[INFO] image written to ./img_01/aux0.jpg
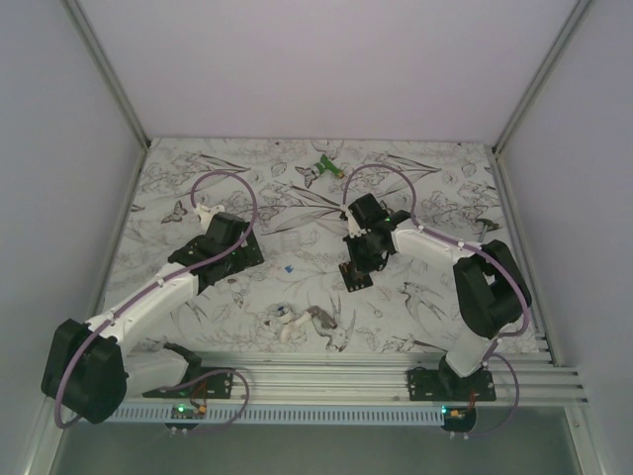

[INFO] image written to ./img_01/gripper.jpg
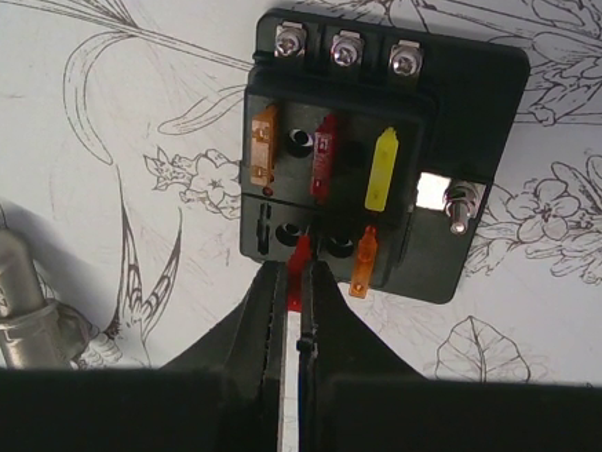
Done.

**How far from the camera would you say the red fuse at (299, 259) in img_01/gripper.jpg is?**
About 142 mm from the camera.

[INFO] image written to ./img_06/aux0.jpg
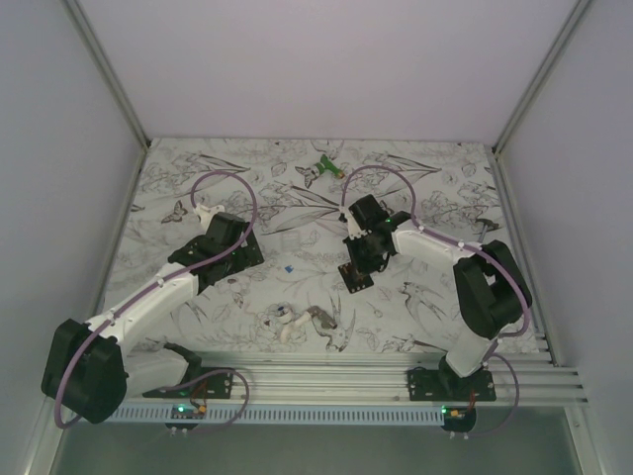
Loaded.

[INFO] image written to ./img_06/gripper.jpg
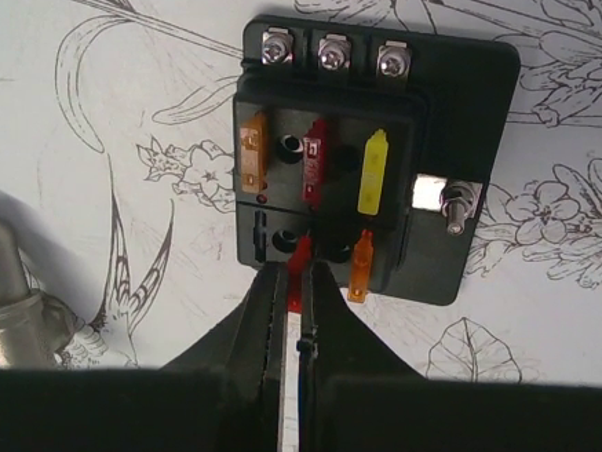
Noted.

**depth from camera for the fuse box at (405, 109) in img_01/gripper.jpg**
The fuse box at (405, 109) in img_01/gripper.jpg sits about 132 mm away.

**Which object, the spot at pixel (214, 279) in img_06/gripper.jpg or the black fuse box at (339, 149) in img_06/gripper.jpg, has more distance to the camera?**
I'd go with the spot at pixel (214, 279) in img_06/gripper.jpg.

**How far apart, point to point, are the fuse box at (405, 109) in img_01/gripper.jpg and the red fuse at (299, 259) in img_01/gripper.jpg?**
I'd say 47 mm.

